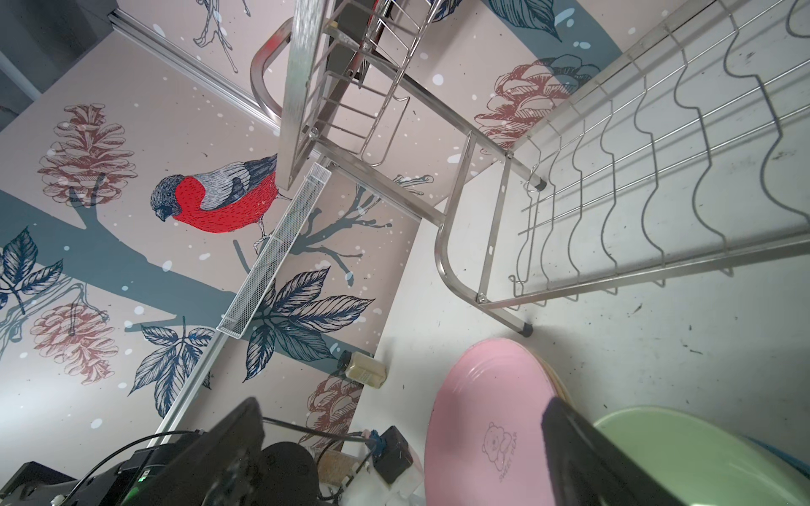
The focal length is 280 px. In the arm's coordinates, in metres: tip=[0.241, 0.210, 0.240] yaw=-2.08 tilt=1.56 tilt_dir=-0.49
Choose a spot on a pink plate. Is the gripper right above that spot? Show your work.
Pink plate: at (485, 448)
Where the gripper would land: below the picture
Gap right in the picture: about -0.139 m
Gap up in the picture: about 0.117 m
Picture right, in the arm's axes = (cos(yaw), sin(yaw)) = (cos(-2.08), sin(-2.08)) = (-0.487, -0.873)
Picture up, in the arm's axes = (-sin(yaw), cos(yaw)) = (0.873, -0.487)
Move = gap right * picture right + gap up * picture up = -0.139 * (-0.487, -0.873) + 0.117 * (0.873, -0.487) = (0.170, 0.064) m
New position = tip + move = (0.241, 0.210) + (0.170, 0.064) = (0.411, 0.274) m
Length of the move = sqrt(0.170^2 + 0.064^2) = 0.182 m
Lined up (within 0.02 m)? 0.182 >= 0.02, so no
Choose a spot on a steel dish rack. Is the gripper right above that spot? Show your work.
Steel dish rack: at (668, 197)
Where the gripper would land: below the picture
Gap right in the picture: about 0.153 m
Gap up in the picture: about 0.207 m
Picture right, in the arm's axes = (cos(yaw), sin(yaw)) = (cos(-2.08), sin(-2.08)) = (-0.487, -0.873)
Picture up, in the arm's axes = (-sin(yaw), cos(yaw)) = (0.873, -0.487)
Move = gap right * picture right + gap up * picture up = 0.153 * (-0.487, -0.873) + 0.207 * (0.873, -0.487) = (0.106, -0.234) m
New position = tip + move = (0.241, 0.210) + (0.106, -0.234) = (0.347, -0.024) m
Length of the move = sqrt(0.106^2 + (-0.234)^2) = 0.257 m
Lined up (within 0.02 m)? 0.257 >= 0.02, so no
